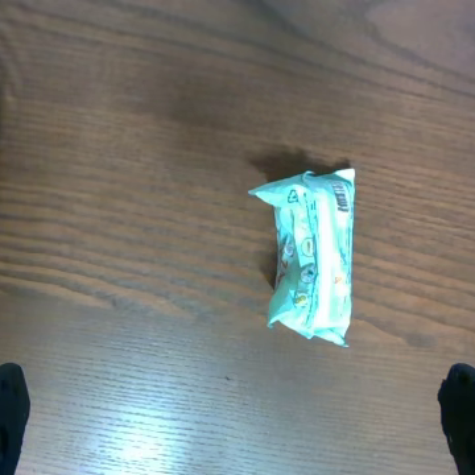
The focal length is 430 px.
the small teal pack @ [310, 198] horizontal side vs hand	right
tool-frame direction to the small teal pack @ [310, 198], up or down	down
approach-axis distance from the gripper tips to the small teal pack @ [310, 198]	19 cm
